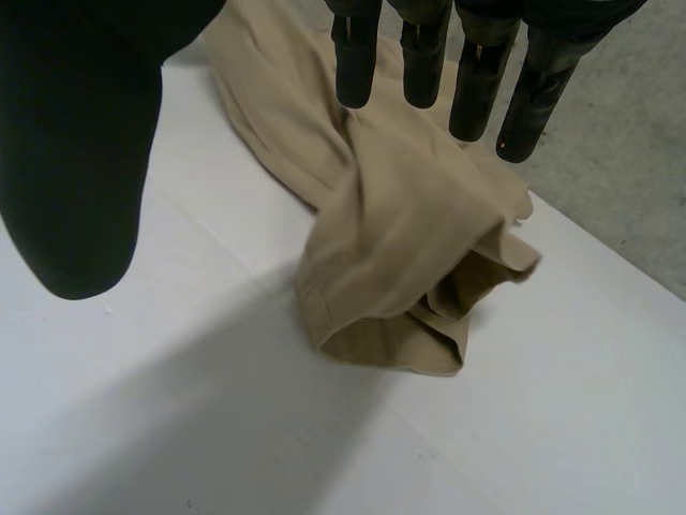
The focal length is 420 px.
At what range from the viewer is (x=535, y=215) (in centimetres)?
58.4

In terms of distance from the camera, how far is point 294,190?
1.052ft

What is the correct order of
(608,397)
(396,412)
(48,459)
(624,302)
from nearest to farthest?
(48,459), (396,412), (608,397), (624,302)

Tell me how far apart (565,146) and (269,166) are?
1.603 ft

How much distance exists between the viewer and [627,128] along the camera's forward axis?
568 mm

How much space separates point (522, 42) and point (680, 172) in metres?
0.275

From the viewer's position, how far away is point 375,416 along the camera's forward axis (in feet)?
0.681

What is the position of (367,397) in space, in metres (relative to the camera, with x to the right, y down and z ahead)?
(0.014, 0.073, 0.215)

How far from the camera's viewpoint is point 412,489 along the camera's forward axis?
7.38 inches

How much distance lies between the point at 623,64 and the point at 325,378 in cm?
59.7

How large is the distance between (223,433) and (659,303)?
0.604 meters

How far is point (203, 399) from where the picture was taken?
0.177 meters

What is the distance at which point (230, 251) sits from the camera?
9.54 inches

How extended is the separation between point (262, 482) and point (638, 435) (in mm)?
277

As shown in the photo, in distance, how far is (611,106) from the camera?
0.570m

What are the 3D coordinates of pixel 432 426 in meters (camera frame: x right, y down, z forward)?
(0.048, 0.089, 0.218)

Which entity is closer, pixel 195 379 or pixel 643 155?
pixel 195 379

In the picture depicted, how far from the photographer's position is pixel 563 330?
0.355 m

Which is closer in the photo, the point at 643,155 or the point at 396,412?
the point at 396,412

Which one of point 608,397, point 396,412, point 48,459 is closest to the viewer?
point 48,459

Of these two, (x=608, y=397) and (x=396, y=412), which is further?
(x=608, y=397)

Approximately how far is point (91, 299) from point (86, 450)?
0.067 m

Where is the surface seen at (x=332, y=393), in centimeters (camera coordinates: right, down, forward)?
(-0.3, 6.8, 20.7)
